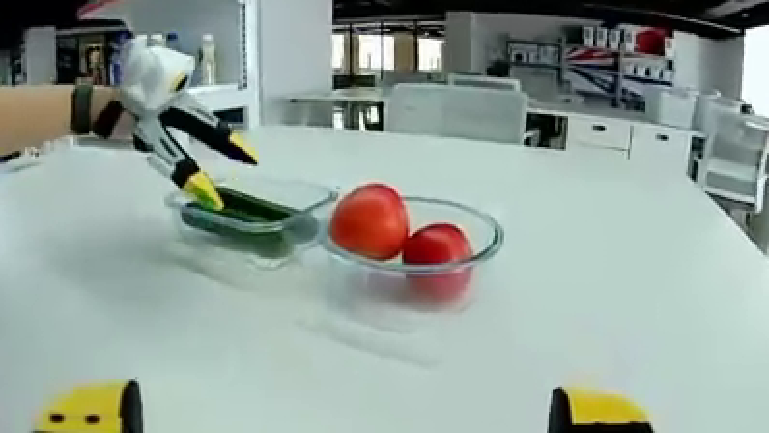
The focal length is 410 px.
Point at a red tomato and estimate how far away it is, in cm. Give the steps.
Position in the image: (370, 217)
Edges: (336, 205), (406, 233)
Span in the image = √((406 − 336)² + (233 − 205)²) = 75 px
Real span ≈ 6.7 cm
Depth = focal length × real span ÷ span in the image = 410 × 6.7 ÷ 75 = 36.6 cm
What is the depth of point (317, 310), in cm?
35.1
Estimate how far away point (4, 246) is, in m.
0.46
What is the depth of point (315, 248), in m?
0.47
